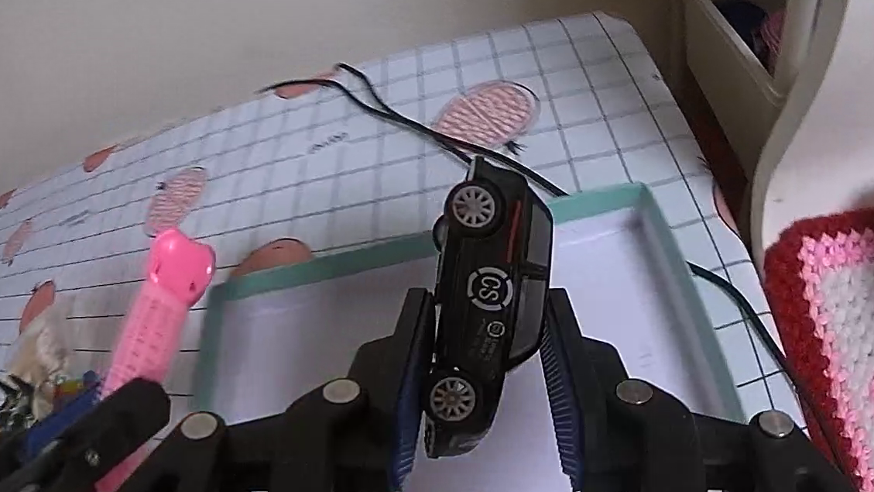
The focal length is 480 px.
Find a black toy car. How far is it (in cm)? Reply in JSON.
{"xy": [489, 313], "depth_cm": 10.2}
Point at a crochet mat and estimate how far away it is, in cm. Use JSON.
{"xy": [835, 328], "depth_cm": 17.5}
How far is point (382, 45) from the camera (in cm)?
45.5
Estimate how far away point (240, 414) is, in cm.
20.0
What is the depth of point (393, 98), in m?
0.35
